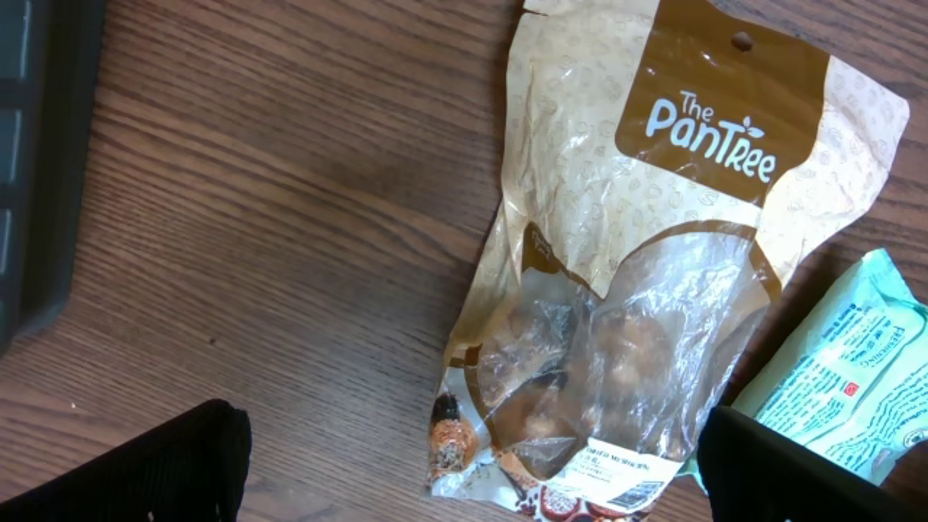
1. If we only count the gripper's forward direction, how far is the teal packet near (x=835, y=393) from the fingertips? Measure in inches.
2.9 in ahead.
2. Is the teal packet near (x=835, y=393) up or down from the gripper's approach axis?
Move down.
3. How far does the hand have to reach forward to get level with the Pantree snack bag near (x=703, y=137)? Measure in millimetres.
Looks like 89 mm.
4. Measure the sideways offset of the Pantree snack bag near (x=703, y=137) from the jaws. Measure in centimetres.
Around 8.1 cm right.
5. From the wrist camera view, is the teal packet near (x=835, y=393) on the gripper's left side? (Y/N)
N
